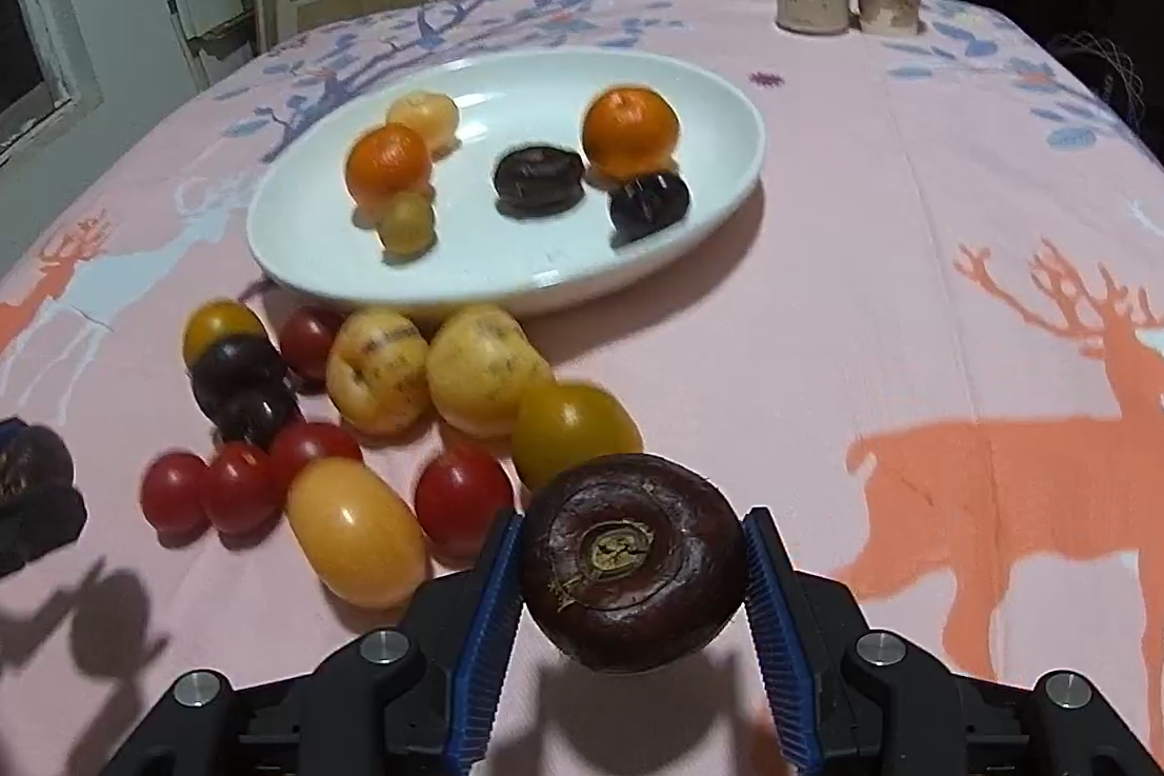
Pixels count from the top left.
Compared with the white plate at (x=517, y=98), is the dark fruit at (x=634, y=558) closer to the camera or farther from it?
closer
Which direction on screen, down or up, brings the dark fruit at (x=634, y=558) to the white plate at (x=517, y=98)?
up
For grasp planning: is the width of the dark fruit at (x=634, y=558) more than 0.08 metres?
No.
